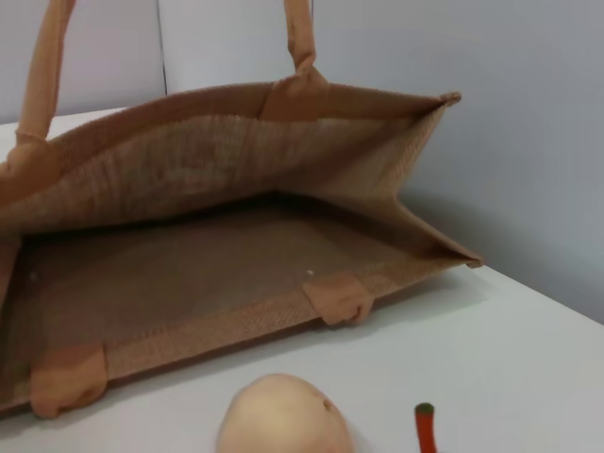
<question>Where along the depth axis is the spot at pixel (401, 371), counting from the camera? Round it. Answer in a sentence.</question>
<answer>The spot at pixel (401, 371) has a depth from the camera of 35 cm.</answer>
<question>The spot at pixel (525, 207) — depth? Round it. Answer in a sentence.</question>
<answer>The spot at pixel (525, 207) appears at a camera distance of 47 cm.</answer>
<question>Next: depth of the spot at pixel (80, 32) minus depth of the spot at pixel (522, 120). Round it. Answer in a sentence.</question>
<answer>The spot at pixel (80, 32) sits deeper in the scene than the spot at pixel (522, 120), by 49 cm.</answer>
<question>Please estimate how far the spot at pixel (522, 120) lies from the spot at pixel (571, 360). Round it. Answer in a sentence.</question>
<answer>Going straight from the spot at pixel (522, 120) to the spot at pixel (571, 360) covers 19 cm.</answer>
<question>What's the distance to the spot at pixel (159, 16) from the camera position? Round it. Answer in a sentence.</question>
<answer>The spot at pixel (159, 16) lies at roughly 101 cm from the camera.</answer>
